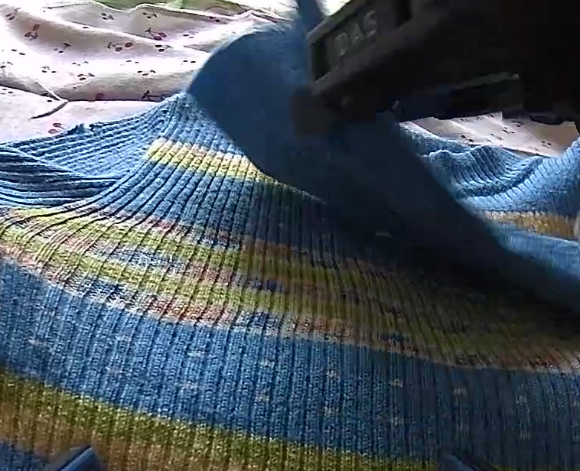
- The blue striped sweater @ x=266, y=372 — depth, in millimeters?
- 169 millimeters.
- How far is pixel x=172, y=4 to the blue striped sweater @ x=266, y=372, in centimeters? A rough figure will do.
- 41 centimeters.
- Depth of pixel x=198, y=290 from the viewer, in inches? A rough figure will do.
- 8 inches.
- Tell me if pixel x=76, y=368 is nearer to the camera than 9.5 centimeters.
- No.
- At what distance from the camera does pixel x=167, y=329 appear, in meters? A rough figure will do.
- 0.17 meters.
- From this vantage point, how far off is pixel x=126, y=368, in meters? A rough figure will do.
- 0.16 meters.
